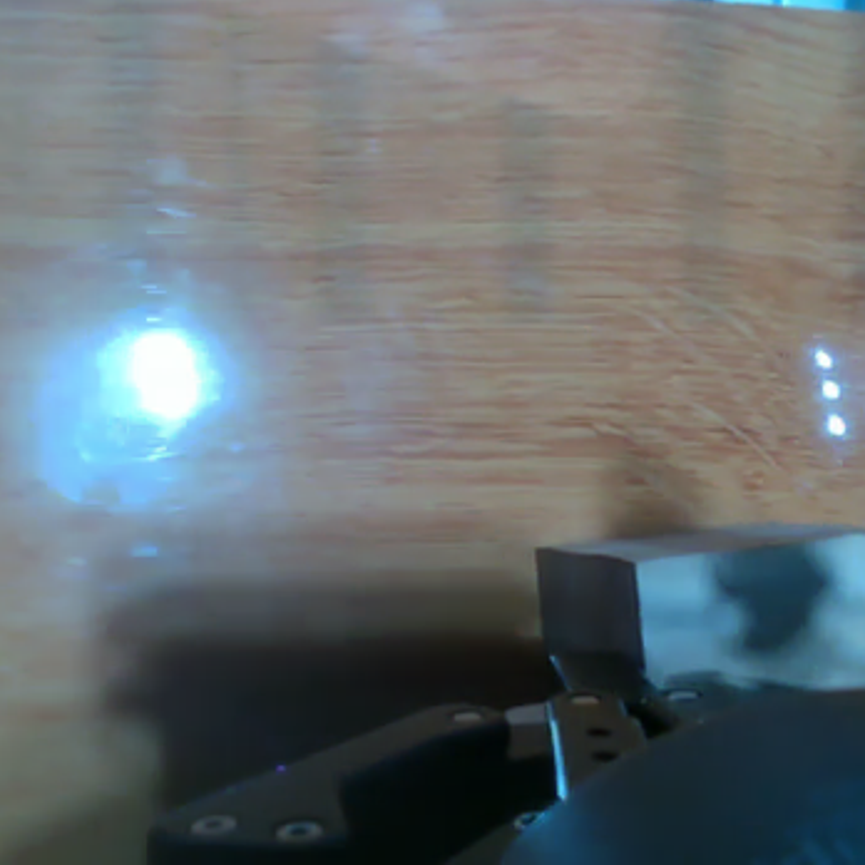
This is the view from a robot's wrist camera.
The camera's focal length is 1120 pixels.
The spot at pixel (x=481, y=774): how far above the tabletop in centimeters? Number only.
12.1
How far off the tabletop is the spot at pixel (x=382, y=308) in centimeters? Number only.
0.0
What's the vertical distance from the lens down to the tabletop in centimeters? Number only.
25.3
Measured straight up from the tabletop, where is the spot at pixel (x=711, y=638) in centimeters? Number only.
9.3
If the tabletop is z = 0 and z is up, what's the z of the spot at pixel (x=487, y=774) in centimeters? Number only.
12.0
